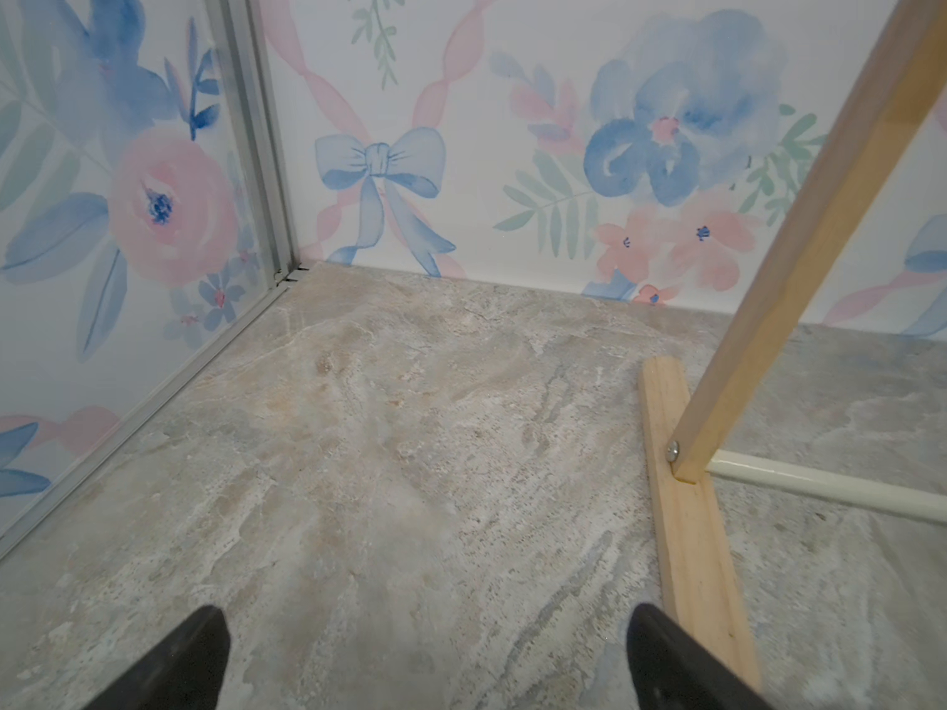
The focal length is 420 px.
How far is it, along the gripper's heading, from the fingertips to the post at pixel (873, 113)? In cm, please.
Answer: Around 9.9 centimeters to go.
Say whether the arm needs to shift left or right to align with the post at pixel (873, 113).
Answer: The post at pixel (873, 113)? right.
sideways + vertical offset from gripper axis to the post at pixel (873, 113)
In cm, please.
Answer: Shift 14.7 centimeters right and 10.0 centimeters up.
